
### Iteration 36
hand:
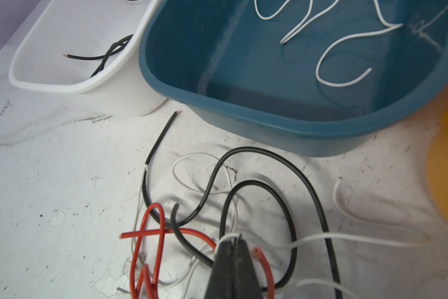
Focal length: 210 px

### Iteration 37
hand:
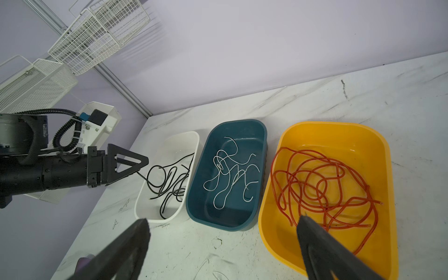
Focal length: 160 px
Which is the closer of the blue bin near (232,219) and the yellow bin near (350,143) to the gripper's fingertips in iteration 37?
blue bin

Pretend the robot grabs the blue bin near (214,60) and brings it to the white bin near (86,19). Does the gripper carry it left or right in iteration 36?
left

